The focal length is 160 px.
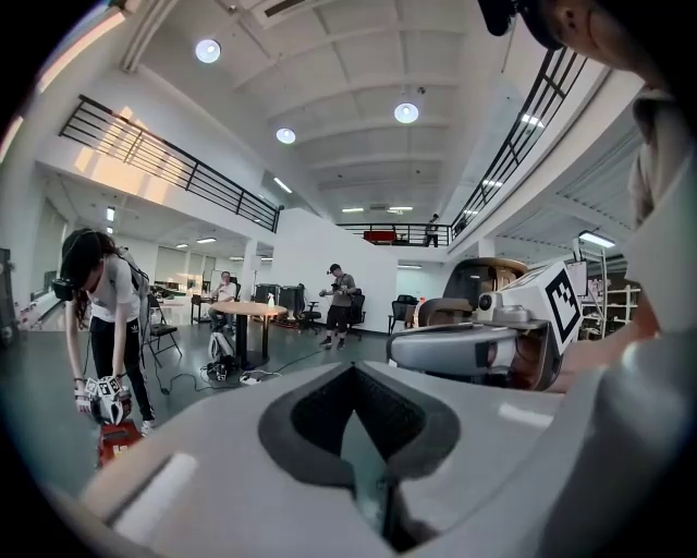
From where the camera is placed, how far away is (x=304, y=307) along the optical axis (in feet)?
13.328

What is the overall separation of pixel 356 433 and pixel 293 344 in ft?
6.849

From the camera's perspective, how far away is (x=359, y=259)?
167.25 inches

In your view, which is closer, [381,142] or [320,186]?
[381,142]

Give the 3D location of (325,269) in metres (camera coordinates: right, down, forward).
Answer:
(-0.718, -0.275, 4.371)

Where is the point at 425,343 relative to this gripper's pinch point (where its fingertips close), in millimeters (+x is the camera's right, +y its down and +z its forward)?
(48, -4, 6)

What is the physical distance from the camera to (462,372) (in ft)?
0.328

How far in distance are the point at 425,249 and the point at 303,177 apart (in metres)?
5.451

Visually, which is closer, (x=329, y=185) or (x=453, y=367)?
(x=453, y=367)

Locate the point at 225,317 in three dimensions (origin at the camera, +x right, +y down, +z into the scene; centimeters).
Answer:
(-256.1, 77.0, 282.7)

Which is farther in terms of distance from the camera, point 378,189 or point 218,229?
point 378,189

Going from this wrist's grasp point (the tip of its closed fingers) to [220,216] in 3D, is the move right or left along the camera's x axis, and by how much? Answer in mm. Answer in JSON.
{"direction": "left", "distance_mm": 3212}

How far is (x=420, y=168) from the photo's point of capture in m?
5.277

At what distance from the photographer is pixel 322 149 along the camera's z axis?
16.143 ft

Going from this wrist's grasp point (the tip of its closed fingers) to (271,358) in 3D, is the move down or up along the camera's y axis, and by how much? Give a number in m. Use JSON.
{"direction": "down", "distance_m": 1.087}

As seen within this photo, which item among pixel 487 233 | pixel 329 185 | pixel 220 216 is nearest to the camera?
pixel 487 233

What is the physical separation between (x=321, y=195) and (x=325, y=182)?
77.5cm

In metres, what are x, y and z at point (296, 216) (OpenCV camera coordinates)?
(-1.723, -1.998, 4.817)

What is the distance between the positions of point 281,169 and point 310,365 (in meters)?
6.024

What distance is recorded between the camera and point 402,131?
396.1 cm

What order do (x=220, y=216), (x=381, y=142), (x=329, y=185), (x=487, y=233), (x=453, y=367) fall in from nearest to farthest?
(x=453, y=367) → (x=487, y=233) → (x=220, y=216) → (x=381, y=142) → (x=329, y=185)

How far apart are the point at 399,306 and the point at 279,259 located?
3737 mm

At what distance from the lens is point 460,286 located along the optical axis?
0.547 meters

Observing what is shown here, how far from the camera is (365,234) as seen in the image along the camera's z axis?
19.246ft

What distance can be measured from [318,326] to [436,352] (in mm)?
4486

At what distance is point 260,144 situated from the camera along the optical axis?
12.394 ft

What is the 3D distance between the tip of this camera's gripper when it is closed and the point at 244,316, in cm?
217.8
